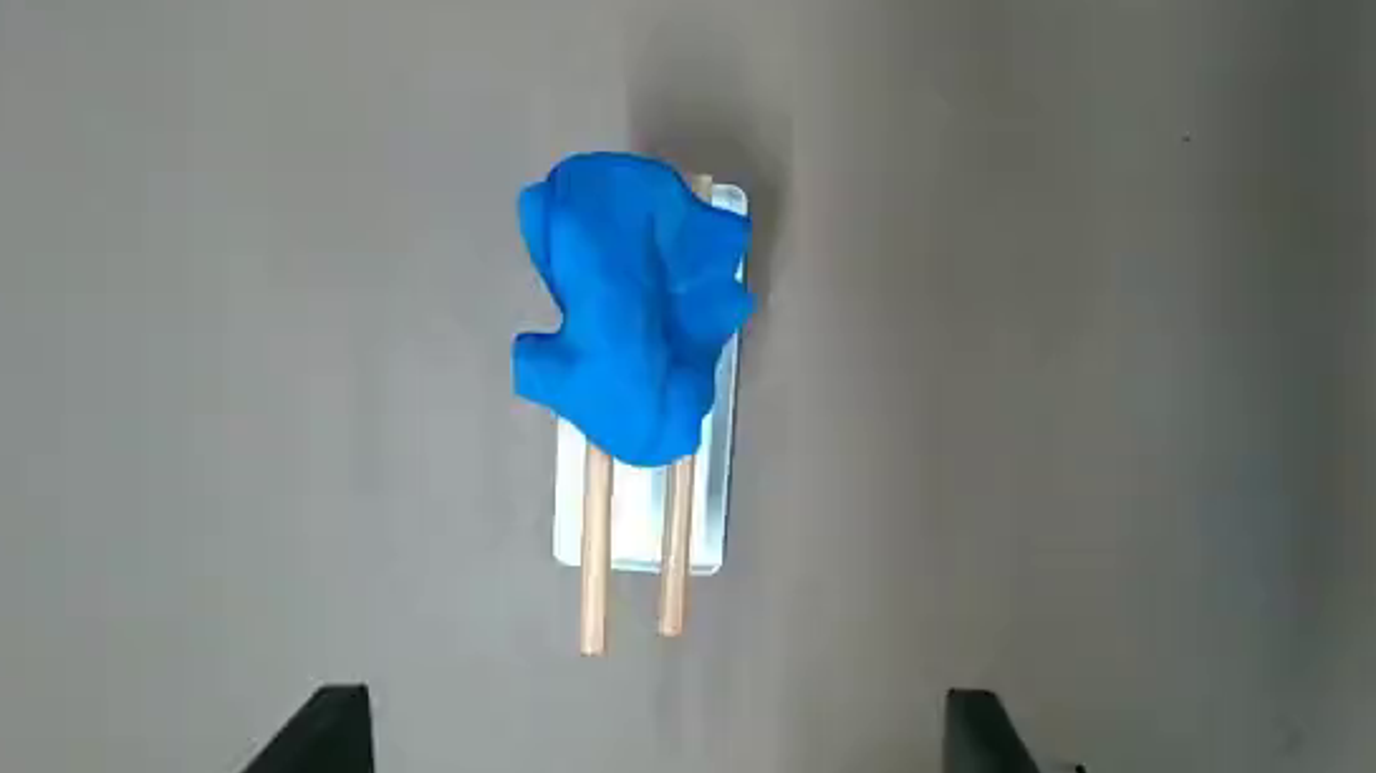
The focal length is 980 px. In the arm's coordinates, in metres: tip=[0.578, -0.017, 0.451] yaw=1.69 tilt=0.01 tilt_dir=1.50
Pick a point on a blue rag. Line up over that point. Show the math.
Blue rag: pixel (637, 258)
Spot straight below the gripper: (702, 417)
Error right in the image ≈ -0.027 m
Error up in the image ≈ 0.072 m
Image right, in the arm's axes = (cos(yaw), sin(yaw)) = (cos(1.69), sin(1.69)) = (-0.119, 0.993)
Image up, in the arm's axes = (-sin(yaw), cos(yaw)) = (-0.993, -0.119)
Move = error right * image right + error up * image up = -0.027 * (-0.119, 0.993) + 0.072 * (-0.993, -0.119) = (-0.068, -0.035) m
New position = tip + move = (0.578, -0.017) + (-0.068, -0.035) = (0.510, -0.052) m
Length of the move = sqrt((-0.068)^2 + (-0.035)^2) = 0.076 m
Lined up to begin with (within 0.02 m)? 0.076 >= 0.02, so no
